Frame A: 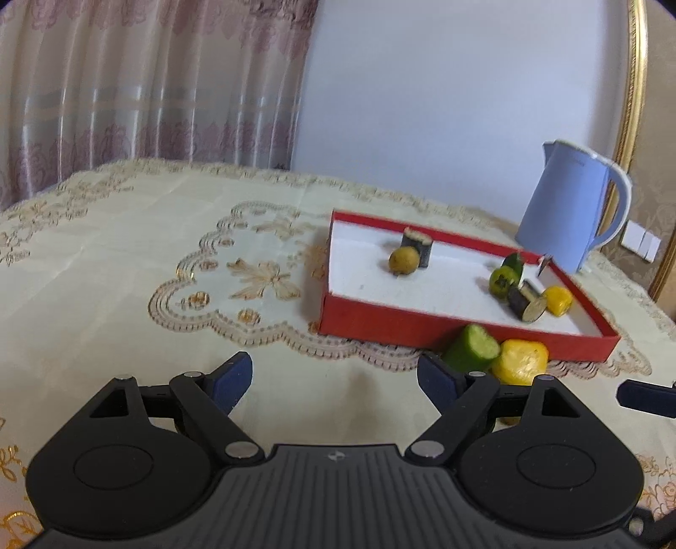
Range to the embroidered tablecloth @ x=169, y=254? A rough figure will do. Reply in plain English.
I'd estimate 11 inches.
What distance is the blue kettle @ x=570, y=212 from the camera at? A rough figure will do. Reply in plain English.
The depth is 17 inches.
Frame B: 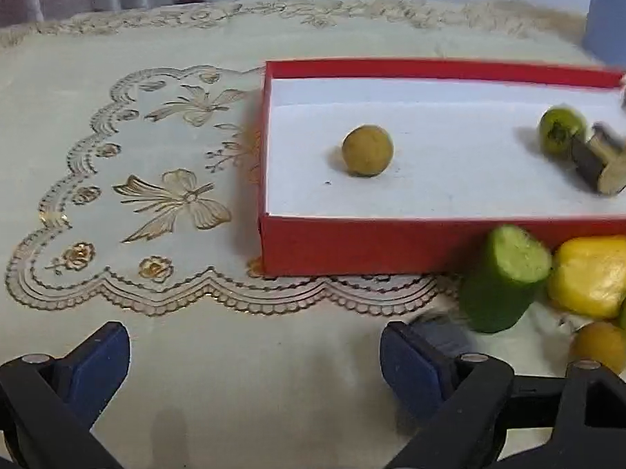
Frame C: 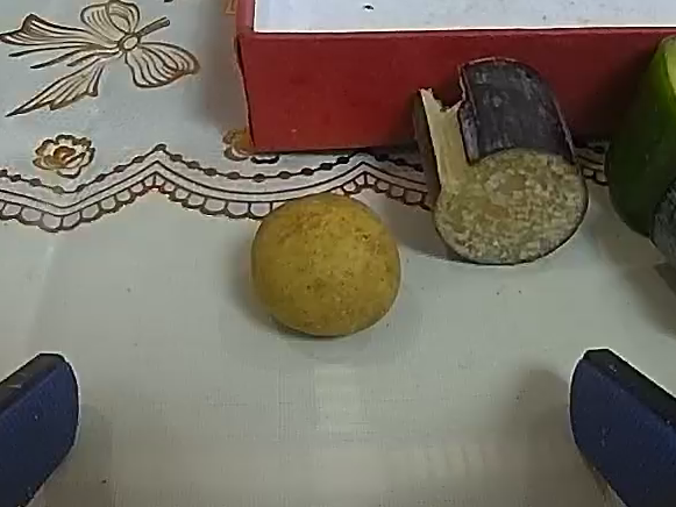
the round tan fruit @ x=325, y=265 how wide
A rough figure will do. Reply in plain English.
Around 1 inch, I'd say.
